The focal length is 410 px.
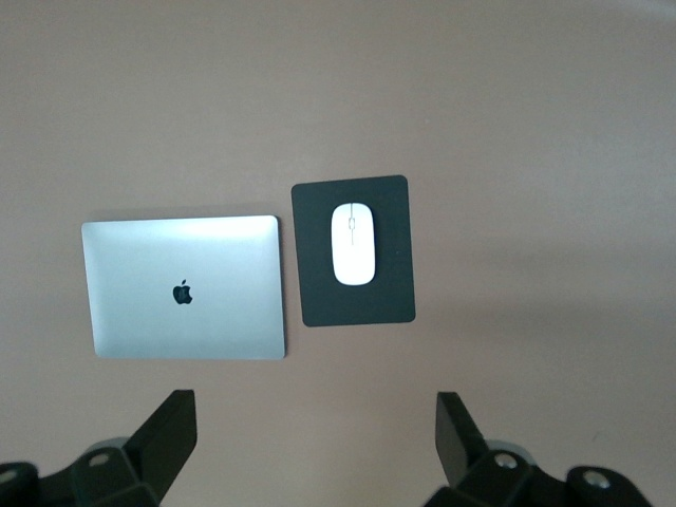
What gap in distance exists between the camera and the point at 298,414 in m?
0.622

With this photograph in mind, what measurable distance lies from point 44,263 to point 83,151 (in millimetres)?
188

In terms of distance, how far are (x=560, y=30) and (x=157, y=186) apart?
23.34 inches

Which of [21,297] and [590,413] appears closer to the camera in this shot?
[590,413]

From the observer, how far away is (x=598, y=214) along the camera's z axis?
54.8cm

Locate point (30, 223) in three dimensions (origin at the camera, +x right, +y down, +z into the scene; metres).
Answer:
(-0.484, -0.054, 0.630)

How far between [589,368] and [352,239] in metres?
0.381

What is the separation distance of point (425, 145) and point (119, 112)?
0.445 m

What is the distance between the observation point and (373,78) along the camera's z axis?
556 mm

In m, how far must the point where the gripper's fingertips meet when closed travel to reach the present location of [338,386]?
0.465

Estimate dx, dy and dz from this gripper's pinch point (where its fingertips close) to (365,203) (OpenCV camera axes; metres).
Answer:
(0.045, -0.139, 0.411)

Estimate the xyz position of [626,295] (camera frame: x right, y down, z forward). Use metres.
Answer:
(0.392, 0.051, 0.556)

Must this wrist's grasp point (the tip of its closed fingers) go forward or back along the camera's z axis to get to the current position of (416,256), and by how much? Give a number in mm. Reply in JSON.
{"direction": "forward", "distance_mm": 414}

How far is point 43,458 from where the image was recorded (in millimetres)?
674

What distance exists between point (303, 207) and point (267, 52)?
0.220m

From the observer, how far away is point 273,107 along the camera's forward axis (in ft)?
1.882

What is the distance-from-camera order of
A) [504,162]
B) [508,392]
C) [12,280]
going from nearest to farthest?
[504,162] → [508,392] → [12,280]

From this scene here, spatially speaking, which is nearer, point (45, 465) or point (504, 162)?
point (504, 162)

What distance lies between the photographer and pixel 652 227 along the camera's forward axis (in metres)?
0.543

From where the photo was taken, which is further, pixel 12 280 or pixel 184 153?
pixel 12 280

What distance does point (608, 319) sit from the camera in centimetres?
56.3

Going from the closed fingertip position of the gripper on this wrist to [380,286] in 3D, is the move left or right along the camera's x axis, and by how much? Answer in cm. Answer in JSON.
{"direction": "right", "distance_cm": 6.7}

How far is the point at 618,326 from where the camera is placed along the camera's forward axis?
0.562 metres

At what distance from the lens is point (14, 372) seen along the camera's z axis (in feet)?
2.172

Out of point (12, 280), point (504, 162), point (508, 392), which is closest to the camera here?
point (504, 162)

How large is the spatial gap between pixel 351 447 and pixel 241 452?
0.174 metres

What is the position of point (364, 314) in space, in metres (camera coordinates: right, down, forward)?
(0.034, 0.081, 0.594)
